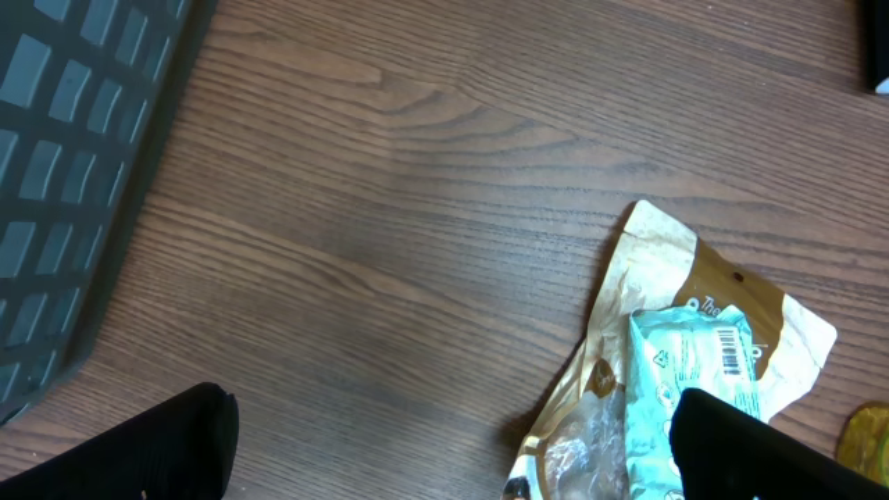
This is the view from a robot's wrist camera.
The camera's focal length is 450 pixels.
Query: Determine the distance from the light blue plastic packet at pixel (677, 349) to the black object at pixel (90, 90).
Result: Looks like 31 cm.
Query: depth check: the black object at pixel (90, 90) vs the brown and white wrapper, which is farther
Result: Looks like the brown and white wrapper.
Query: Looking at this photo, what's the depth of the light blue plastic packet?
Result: Estimated at 24 cm.
